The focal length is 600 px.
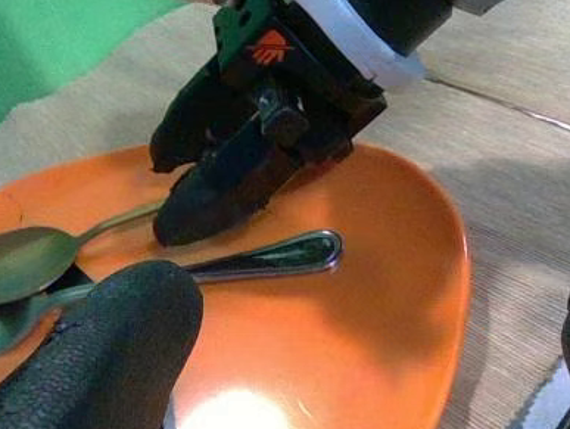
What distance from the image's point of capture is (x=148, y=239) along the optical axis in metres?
0.27

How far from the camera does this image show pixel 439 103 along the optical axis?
1.013 feet

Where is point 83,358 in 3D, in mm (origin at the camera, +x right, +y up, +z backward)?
(-23, -17, -70)

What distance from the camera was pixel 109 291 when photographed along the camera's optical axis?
8.4cm

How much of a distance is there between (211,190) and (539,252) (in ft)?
0.43

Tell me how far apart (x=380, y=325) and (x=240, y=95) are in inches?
4.03

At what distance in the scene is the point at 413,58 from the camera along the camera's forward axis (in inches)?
7.95

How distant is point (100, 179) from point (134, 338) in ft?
0.76

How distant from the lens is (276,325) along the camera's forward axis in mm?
224

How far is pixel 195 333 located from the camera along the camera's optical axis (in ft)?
0.34

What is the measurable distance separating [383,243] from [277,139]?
6.0cm

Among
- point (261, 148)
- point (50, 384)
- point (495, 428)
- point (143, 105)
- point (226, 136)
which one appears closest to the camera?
point (50, 384)

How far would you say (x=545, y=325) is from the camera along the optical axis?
8.12 inches

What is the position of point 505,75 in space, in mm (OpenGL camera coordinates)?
(117, 73, -315)

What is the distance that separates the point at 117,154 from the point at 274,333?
0.13 m

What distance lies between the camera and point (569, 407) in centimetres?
18.6

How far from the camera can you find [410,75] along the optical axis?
0.20 meters

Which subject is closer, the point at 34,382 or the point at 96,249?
the point at 34,382

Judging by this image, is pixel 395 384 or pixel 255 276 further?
pixel 255 276

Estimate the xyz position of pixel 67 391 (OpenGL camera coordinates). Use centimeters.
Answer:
(-2.3, -1.9, -6.5)

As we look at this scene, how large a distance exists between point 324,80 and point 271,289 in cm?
8.3

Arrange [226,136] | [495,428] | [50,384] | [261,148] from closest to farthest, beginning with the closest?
[50,384] < [495,428] < [261,148] < [226,136]
